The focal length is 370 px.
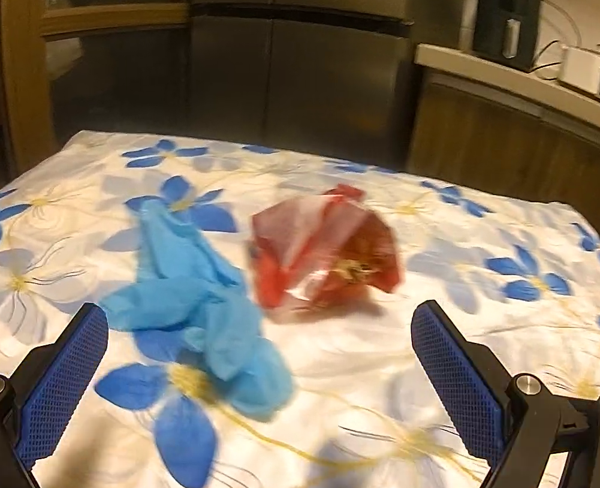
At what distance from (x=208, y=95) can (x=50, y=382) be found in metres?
1.157

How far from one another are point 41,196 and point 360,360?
31.0 centimetres

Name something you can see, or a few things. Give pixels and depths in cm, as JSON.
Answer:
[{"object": "floral worktop", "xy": [526, 334], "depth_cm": 23.1}]

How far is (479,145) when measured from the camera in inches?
32.42

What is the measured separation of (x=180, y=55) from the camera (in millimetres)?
1095

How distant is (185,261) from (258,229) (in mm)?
53

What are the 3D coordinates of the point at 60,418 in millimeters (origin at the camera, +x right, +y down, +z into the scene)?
(-57, 45, 70)

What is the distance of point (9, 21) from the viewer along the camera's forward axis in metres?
0.585

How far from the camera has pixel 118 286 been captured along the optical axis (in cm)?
21.8

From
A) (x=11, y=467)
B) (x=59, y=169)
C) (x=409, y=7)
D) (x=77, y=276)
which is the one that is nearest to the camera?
(x=11, y=467)

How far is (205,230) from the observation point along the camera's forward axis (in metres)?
0.287

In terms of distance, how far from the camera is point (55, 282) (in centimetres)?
20.5

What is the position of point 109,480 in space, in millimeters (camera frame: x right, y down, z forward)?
(-76, 104, 118)

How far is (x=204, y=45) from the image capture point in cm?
100.6

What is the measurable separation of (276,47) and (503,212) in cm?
72.5

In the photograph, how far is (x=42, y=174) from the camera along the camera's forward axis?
0.340 metres

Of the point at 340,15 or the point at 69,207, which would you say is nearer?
the point at 69,207

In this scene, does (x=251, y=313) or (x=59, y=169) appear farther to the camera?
(x=59, y=169)
